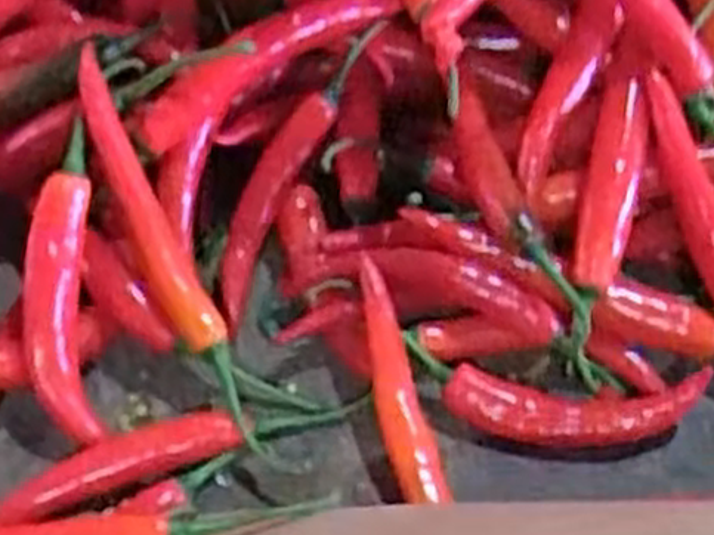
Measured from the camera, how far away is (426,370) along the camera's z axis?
47.7cm

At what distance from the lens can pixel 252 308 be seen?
50.1cm

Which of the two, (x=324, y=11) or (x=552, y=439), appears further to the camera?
(x=324, y=11)

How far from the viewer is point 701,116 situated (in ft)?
1.587

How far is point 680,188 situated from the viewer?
0.468 metres

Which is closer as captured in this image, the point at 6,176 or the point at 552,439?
the point at 552,439

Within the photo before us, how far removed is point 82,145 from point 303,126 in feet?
0.296

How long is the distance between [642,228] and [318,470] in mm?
170

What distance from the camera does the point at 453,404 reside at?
465 mm

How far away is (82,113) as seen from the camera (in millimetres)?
474

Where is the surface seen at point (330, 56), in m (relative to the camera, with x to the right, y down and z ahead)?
(-0.012, -0.094, 0.530)

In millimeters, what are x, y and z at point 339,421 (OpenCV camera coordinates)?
(-7, 61, 473)

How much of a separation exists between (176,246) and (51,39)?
120 mm

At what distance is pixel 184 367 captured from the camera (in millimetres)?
489

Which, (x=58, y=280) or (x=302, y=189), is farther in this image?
(x=302, y=189)

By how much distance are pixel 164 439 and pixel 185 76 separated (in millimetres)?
142

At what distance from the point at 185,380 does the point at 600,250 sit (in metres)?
0.177

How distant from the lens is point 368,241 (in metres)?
0.480

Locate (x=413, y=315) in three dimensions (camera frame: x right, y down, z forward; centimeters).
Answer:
(2.3, 2.0, 48.1)

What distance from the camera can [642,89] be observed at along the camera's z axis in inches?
18.18

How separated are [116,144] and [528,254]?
0.552ft
